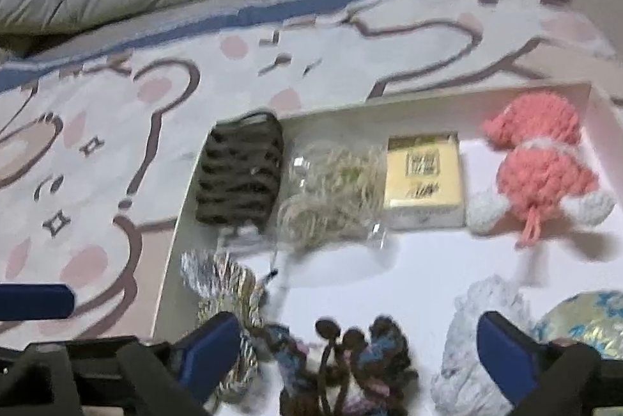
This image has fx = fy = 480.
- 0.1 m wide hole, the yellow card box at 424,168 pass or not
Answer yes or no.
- Yes
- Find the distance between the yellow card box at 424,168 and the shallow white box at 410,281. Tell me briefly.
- Close to 0.080 m.
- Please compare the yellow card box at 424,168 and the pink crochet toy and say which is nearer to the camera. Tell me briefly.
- The pink crochet toy is nearer the lens.
